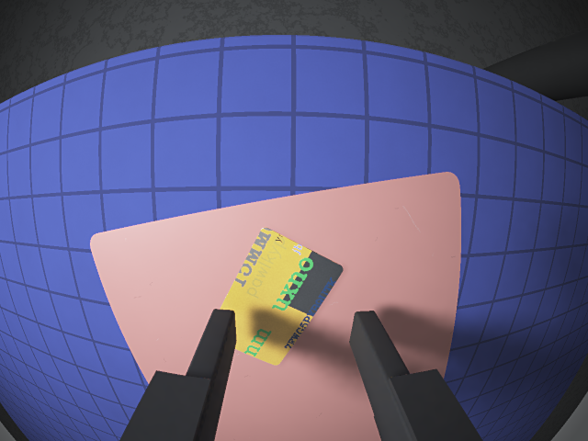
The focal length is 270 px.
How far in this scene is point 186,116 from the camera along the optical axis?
134mm

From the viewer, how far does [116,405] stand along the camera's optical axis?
17.9 centimetres

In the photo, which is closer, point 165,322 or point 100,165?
point 100,165

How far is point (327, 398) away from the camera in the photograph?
0.177m

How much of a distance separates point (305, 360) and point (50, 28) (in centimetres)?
160.1

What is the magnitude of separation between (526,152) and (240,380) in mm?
279

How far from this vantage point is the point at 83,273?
150 mm

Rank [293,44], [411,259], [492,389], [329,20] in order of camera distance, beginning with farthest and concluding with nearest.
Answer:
[329,20], [492,389], [411,259], [293,44]

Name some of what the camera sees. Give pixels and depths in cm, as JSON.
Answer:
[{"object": "card", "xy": [277, 295], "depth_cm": 15.5}]

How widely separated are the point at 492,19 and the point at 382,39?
2.146ft

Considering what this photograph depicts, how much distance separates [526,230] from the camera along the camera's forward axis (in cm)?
15.7

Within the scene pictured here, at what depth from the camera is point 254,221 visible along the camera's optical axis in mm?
147

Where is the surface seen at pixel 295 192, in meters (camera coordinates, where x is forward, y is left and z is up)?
(0.145, -0.001, 0.015)

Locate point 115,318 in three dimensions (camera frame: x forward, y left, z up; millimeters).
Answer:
(158, 133, -74)

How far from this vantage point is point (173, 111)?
0.133 metres

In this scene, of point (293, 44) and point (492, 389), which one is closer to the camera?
point (293, 44)

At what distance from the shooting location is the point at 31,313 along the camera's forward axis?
0.157 m

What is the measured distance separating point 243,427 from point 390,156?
24.4cm
